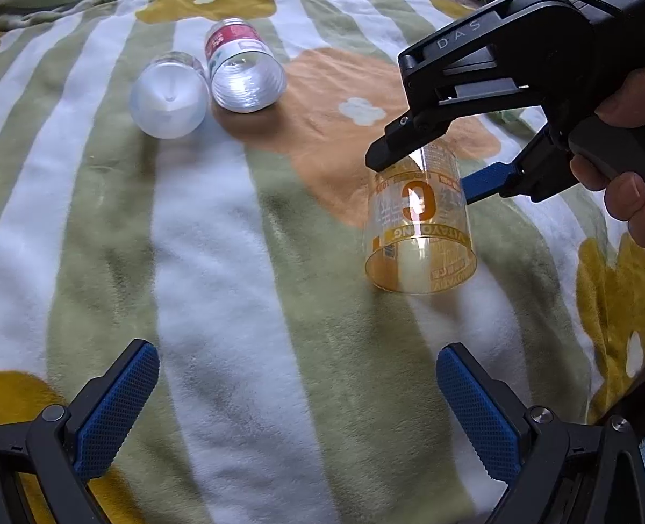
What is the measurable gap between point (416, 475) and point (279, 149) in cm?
23.5

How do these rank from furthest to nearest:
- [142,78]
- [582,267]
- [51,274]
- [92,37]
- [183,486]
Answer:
[92,37] > [582,267] > [142,78] > [51,274] > [183,486]

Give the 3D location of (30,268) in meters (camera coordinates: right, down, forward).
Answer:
(-0.180, 0.007, 0.146)

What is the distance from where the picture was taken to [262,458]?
0.443 ft

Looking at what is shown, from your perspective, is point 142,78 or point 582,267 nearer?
point 142,78

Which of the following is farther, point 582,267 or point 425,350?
point 582,267

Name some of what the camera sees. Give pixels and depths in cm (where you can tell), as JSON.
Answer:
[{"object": "striped flower blanket", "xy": [213, 264], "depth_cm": 17.4}, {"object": "clear orange cup", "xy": [420, 221]}]

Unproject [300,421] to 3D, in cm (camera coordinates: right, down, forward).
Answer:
(-0.9, 7.5, 14.3)

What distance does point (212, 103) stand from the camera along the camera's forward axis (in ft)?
0.850

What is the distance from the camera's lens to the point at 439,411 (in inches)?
6.14

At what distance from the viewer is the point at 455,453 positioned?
0.487ft

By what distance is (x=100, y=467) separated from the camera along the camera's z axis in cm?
5.9

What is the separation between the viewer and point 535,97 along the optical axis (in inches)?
4.30

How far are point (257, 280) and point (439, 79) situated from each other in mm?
132

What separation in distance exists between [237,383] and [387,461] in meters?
0.084

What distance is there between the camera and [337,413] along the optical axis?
0.148 metres

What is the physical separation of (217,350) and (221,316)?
1.8 cm

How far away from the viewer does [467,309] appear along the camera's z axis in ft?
0.608
